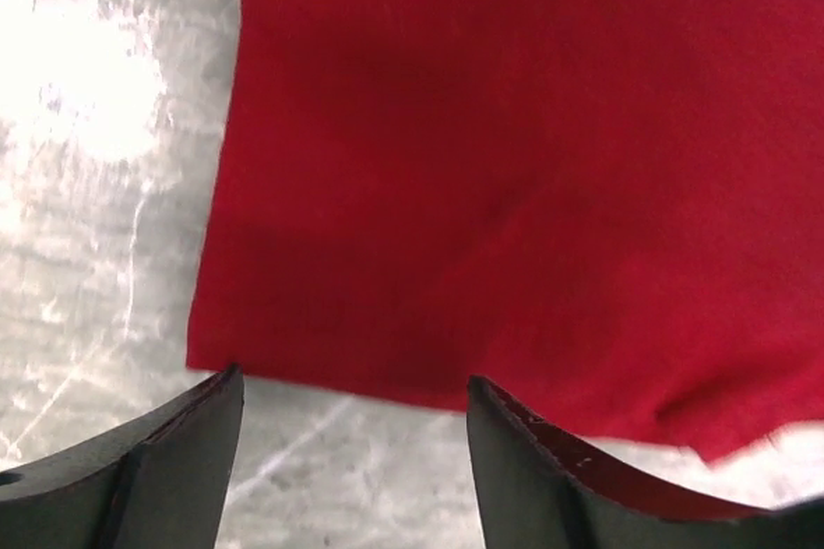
Q: lateral offset of the red cloth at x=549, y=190 from the end effector's fingertips.
(A) right 0.047 m (B) left 0.047 m
A: (A) right 0.047 m
Q: If I'm looking through this camera, how far away is the red cloth?
(A) 0.070 m (B) 0.037 m (C) 0.131 m
A: (C) 0.131 m
